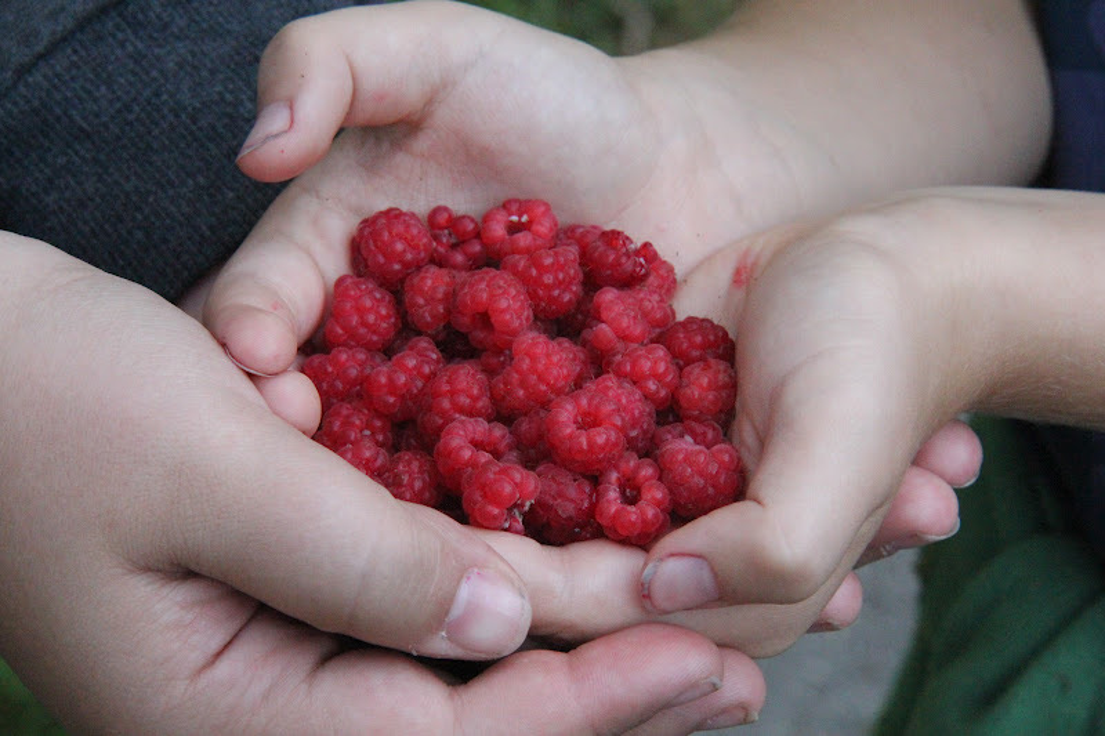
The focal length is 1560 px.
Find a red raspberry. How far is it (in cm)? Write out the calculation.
Pixel: (598, 424)
Edges: (549, 446), (648, 402)
Apparent size = sqrt((648 - 549)^2 + (446 - 402)^2) = 108 px
Physical size ≈ 2.2 cm
Depth = focal length * physical size / apparent size = 1560 * 2.2 / 108 = 31.8 cm
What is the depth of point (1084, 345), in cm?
34.6
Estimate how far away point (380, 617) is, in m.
0.28
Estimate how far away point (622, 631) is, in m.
0.30
